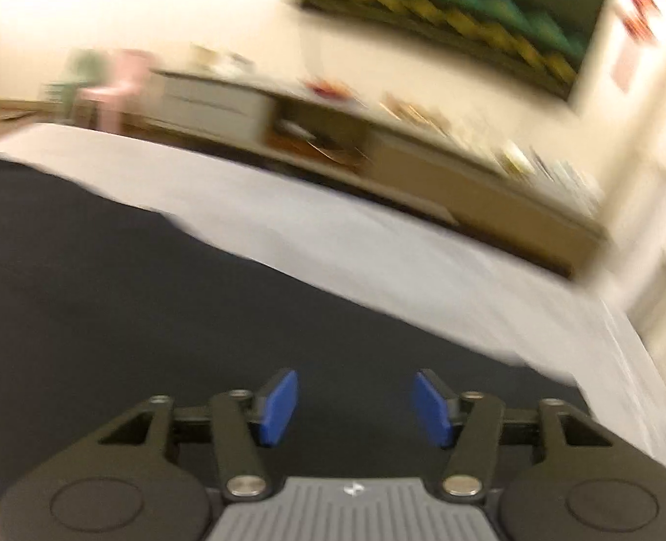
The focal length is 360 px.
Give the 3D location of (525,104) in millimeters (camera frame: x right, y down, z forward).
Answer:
(1016, -912, 1626)

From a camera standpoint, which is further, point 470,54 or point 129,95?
point 129,95

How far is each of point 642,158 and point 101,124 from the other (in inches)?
130.67

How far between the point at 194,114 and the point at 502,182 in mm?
1513

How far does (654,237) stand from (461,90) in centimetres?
132.4

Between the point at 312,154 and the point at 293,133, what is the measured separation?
0.183 m

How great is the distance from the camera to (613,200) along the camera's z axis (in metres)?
1.724

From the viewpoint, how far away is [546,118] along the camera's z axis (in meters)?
1.631

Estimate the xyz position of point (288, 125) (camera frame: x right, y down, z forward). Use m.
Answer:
(-0.226, -0.725, 1.721)

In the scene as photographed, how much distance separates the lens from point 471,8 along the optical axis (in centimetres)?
134.0

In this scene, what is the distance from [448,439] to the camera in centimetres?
8.2

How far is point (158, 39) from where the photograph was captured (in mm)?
1790

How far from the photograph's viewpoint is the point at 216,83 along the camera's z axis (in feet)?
5.038

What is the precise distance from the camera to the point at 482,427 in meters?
0.073

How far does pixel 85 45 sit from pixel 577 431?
3128mm

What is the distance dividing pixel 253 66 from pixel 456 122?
3.812ft

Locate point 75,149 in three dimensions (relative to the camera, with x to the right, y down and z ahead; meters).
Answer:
(-0.377, -0.182, 0.416)

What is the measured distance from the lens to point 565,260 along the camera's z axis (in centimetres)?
157.8

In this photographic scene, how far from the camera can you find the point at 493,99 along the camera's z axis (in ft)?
5.434

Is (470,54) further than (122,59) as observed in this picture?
No
